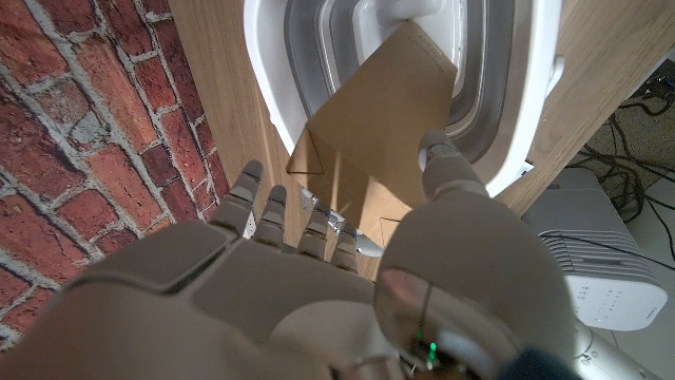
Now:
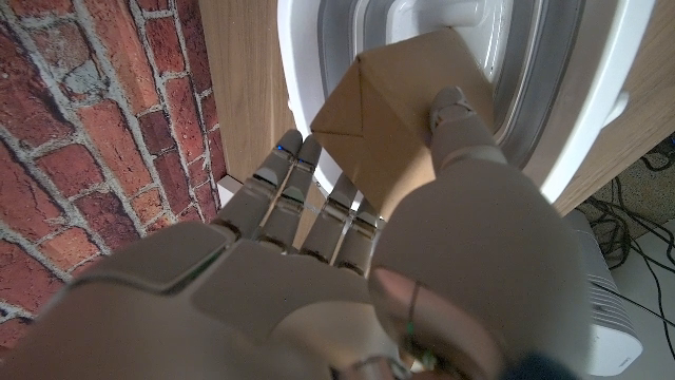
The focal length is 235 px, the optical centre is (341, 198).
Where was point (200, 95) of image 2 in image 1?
[194, 123]
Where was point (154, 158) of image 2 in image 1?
[161, 190]
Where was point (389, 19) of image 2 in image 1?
[355, 20]
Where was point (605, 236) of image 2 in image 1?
[617, 190]
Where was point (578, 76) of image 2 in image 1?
[519, 50]
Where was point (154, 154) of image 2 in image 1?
[160, 186]
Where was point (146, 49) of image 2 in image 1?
[138, 90]
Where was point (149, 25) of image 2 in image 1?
[137, 69]
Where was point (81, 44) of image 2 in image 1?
[80, 98]
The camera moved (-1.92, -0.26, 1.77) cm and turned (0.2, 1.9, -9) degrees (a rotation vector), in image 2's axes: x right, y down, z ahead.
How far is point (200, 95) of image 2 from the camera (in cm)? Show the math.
Same point in image 1: (194, 123)
Lens distortion: small, but non-square pixels can throw off triangulation
Depth ≈ 53.0 cm
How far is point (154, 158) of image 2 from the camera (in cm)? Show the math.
Same point in image 1: (161, 190)
Lens distortion: small
Without the rotation = (161, 190) rotated by (-0.2, -1.9, 9) degrees = (152, 161)
Disparity in y = 161 − 158 = 3 px, too small to triangulate
Depth ≈ 50.1 cm
